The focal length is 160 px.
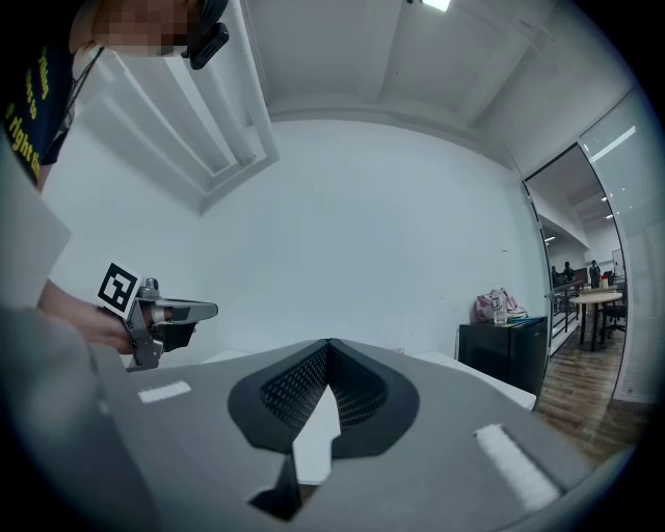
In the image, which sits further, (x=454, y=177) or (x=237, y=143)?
(x=454, y=177)

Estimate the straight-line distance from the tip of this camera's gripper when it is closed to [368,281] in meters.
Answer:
0.76

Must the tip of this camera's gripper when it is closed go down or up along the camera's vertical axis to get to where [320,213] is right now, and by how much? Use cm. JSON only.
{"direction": "up", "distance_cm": 34.5}

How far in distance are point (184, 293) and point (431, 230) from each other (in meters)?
1.61

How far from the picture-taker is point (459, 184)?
39.30 inches

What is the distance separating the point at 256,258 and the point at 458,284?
125.1cm

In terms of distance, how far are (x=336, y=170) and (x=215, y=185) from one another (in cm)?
89.1

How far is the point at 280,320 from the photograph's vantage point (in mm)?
786

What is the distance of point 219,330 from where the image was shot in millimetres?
757

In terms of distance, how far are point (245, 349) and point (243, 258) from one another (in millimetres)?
518

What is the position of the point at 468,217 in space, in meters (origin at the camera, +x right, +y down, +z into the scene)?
(1.035, -0.339, 0.936)

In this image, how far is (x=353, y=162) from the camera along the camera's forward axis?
3.253ft

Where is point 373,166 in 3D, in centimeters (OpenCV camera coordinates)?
(30.4, -67.7, 98.9)

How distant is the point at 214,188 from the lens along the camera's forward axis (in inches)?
37.08

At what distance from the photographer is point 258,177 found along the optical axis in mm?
957

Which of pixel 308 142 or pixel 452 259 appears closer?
pixel 452 259

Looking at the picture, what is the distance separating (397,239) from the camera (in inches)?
34.79

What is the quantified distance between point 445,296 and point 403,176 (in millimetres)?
858

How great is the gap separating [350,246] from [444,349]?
2.783 feet

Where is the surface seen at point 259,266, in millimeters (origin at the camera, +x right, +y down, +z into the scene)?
(-399, 21, 839)

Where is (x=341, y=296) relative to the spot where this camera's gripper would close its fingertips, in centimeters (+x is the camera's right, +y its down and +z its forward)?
(6.5, 12.6, 70.9)

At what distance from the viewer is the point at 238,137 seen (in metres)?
0.76

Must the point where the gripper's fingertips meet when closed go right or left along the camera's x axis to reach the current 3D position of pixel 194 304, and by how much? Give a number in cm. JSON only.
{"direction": "left", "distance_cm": 19.6}

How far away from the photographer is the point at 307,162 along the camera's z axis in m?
0.98
